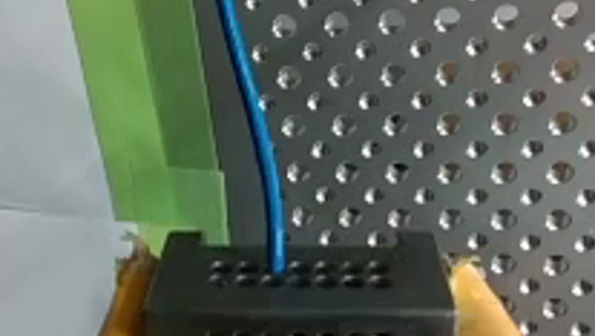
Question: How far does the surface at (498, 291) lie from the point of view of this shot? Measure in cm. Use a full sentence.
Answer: The surface at (498, 291) appears at a camera distance of 35.3 cm.

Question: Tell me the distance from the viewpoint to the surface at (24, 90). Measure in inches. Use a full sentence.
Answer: The camera sees the surface at (24, 90) at a depth of 14.1 in.

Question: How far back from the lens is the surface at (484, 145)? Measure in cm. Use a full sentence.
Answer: The distance from the camera to the surface at (484, 145) is 32.9 cm.

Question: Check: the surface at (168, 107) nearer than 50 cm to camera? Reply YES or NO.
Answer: YES

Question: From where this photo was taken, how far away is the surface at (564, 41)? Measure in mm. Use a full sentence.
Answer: Measured from the camera, the surface at (564, 41) is 305 mm away.

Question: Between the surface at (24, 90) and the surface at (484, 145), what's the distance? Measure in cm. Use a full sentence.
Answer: From the surface at (24, 90) to the surface at (484, 145) it is 18.8 cm.

